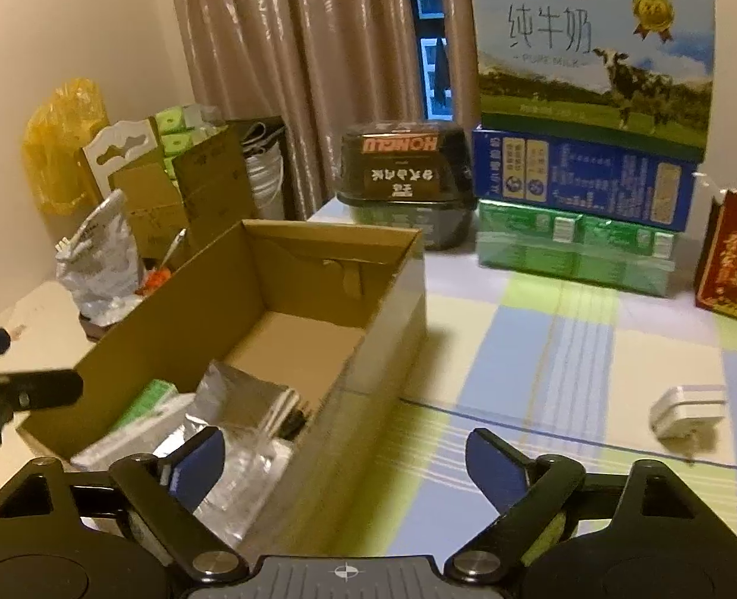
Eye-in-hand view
Point <216, 123> or the white plug adapter near <689, 406>: which one is nearer the camera?

The white plug adapter near <689, 406>

Give the depth of point <526, 531> relative to the camera.

About 6.3 cm

Work out which of point <132, 284> and point <696, 273> is closer to the camera.

Point <696, 273>

Can you measure the white plug adapter near <689, 406> to point <216, 123>?

About 151.8 cm

Point <29, 281> vs point <228, 281>, which is nearer the lens?

Point <228, 281>

